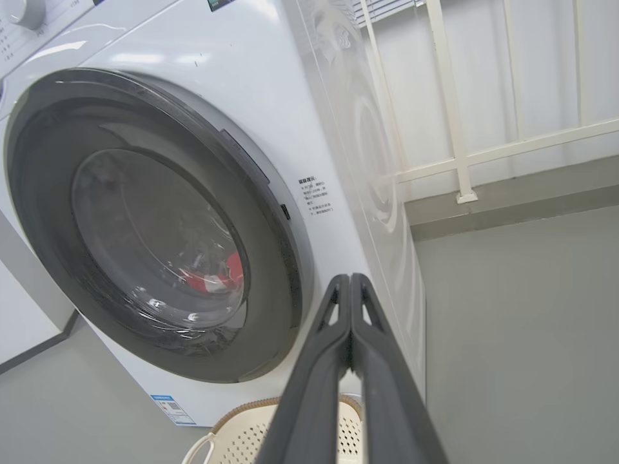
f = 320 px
Prompt: What's the distance to pixel (295, 50) from the camera position? Give it in centimetres. No need to be exact. Digits only.
Response: 33

Prompt: What is the distance between the camera and pixel (137, 24)? Give it in centimetres. No need to be exact. Digits only.
Response: 36

Prompt: How much distance separates the camera from pixel (509, 368)? Give it in centimetres. No need to be exact. Digits only.
Response: 60

Prompt: I'd like the distance from the camera to pixel (469, 430). Give it in centimetres. No need to be exact. Digits only.
Response: 52

Prompt: How far off is pixel (60, 226) from whoever took this picture? Give it in centimetres. No need to be exact. Digits only.
Response: 54

